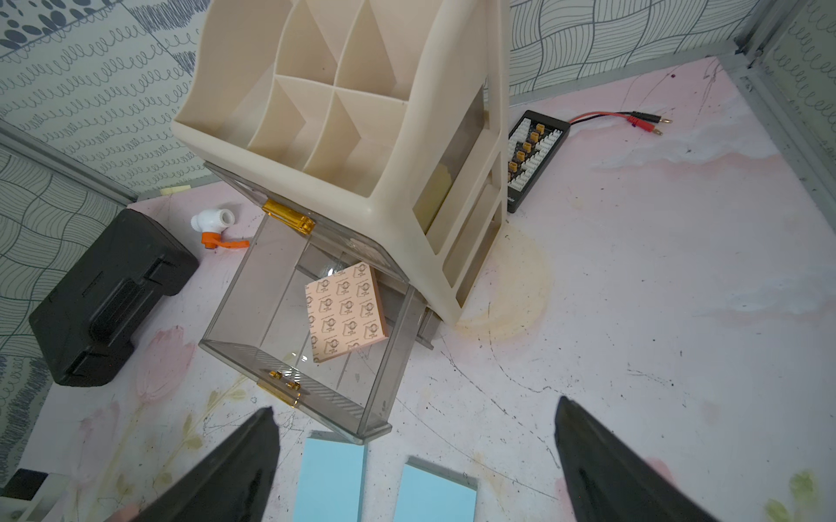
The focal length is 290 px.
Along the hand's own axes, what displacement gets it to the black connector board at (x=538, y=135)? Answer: right by 17.1 cm / up by 4.6 cm / forward by 37.6 cm
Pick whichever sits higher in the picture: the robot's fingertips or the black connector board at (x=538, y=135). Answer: the black connector board at (x=538, y=135)
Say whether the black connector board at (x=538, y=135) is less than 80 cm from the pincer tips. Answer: yes
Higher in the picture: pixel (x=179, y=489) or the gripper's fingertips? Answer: the gripper's fingertips
